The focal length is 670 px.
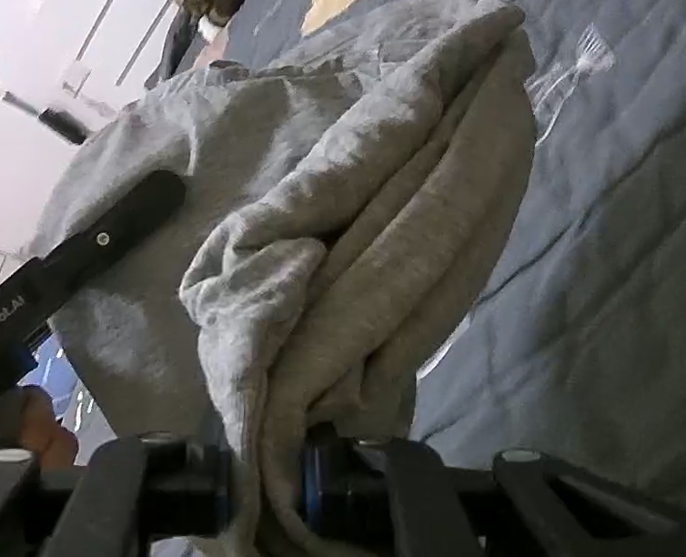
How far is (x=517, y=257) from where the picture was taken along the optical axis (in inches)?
12.96

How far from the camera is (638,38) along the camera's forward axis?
309 millimetres

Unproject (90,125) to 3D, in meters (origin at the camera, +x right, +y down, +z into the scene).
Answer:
(-0.927, -0.566, 2.322)

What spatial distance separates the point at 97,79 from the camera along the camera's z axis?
7.006 feet

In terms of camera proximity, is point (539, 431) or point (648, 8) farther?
point (648, 8)

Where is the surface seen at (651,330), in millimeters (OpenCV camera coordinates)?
(121, 21, 244)

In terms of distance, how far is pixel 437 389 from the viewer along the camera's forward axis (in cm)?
34.1

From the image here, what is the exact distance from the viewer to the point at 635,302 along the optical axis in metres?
0.26

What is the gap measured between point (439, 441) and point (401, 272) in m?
0.22

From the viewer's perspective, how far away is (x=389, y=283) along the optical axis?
12.6cm

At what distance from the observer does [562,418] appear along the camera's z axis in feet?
0.87

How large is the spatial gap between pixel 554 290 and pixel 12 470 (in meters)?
0.26

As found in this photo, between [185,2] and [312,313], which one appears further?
[185,2]

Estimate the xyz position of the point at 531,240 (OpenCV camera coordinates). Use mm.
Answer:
(94, -18, 325)

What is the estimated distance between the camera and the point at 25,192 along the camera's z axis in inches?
100.23

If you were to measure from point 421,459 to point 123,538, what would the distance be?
4.3 cm

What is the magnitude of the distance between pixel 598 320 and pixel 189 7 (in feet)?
5.25

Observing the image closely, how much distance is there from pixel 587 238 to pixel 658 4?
134 mm

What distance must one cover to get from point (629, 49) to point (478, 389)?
0.618 feet

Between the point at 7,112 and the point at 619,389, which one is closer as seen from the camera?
the point at 619,389

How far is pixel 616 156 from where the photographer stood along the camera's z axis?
0.29 meters

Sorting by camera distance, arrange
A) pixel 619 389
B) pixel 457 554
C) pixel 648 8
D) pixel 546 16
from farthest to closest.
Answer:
pixel 546 16
pixel 648 8
pixel 619 389
pixel 457 554

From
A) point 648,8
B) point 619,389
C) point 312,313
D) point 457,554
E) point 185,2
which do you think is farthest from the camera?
point 185,2
